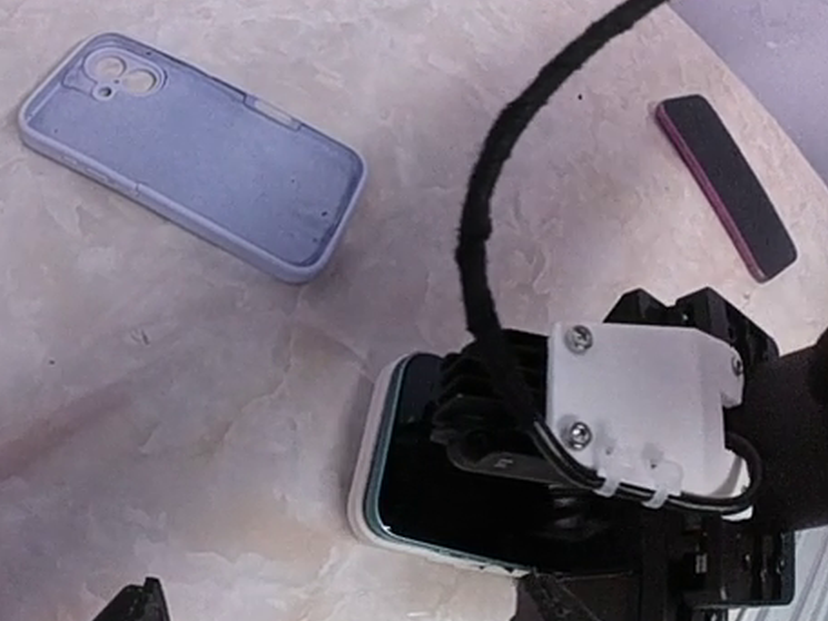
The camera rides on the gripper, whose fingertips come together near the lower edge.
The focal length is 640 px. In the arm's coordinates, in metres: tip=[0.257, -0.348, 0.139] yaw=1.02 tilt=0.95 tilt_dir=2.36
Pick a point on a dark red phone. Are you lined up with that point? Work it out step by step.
Dark red phone: at (723, 184)
Where the gripper would land, going straight down: (227, 600)
Gap right in the picture ≈ 0.322 m
Gap up in the picture ≈ 0.238 m
Picture right, in the arm's axes = (cos(yaw), sin(yaw)) = (cos(1.02), sin(1.02)) = (0.523, 0.852)
Picture up, in the arm's axes = (-sin(yaw), cos(yaw)) = (-0.852, 0.523)
Move = gap right · picture right + gap up · picture up = 0.322 · (0.523, 0.852) + 0.238 · (-0.852, 0.523) = (-0.034, 0.399) m
Goal = tip + move = (0.257, -0.348) + (-0.034, 0.399) = (0.223, 0.051) m
Length of the move = √((-0.034)² + 0.399²) = 0.400 m
Lined up (within 0.02 m)? 0.400 ≥ 0.02, so no
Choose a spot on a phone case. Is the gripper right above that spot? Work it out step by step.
Phone case: at (195, 155)
Where the gripper would land, going straight down: (227, 600)
Gap right in the picture ≈ -0.023 m
Gap up in the picture ≈ 0.183 m
Picture right, in the arm's axes = (cos(yaw), sin(yaw)) = (cos(1.02), sin(1.02)) = (0.523, 0.852)
Picture up, in the arm's axes = (-sin(yaw), cos(yaw)) = (-0.852, 0.523)
Move = gap right · picture right + gap up · picture up = -0.023 · (0.523, 0.852) + 0.183 · (-0.852, 0.523) = (-0.168, 0.076) m
Goal = tip + move = (0.257, -0.348) + (-0.168, 0.076) = (0.089, -0.272) m
Length of the move = √((-0.168)² + 0.076²) = 0.184 m
Lined up (within 0.02 m)? 0.184 ≥ 0.02, so no
